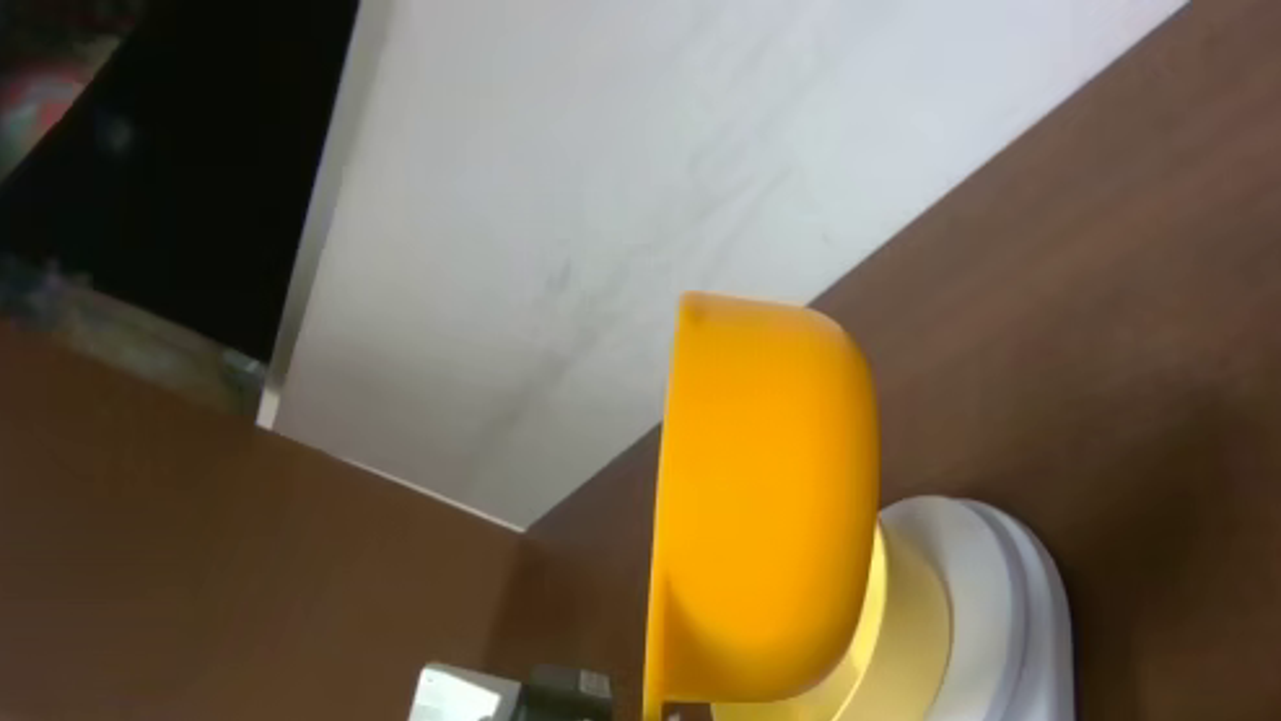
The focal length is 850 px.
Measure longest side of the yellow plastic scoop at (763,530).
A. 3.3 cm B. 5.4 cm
B
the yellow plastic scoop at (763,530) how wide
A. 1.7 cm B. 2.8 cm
B
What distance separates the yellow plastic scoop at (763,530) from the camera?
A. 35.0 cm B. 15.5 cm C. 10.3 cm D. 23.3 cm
C
